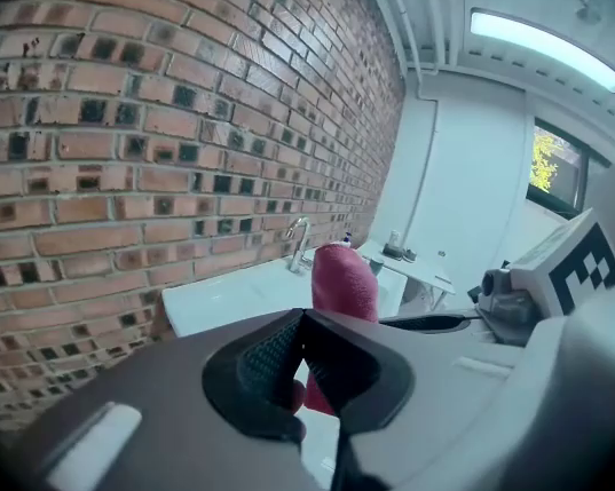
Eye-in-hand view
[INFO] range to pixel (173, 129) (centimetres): 24.5
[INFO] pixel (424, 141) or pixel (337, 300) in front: pixel (337, 300)
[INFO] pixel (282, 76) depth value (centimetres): 35.6
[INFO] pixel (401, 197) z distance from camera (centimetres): 156.4
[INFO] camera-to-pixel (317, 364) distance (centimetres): 9.4
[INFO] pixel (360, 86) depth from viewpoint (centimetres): 65.1
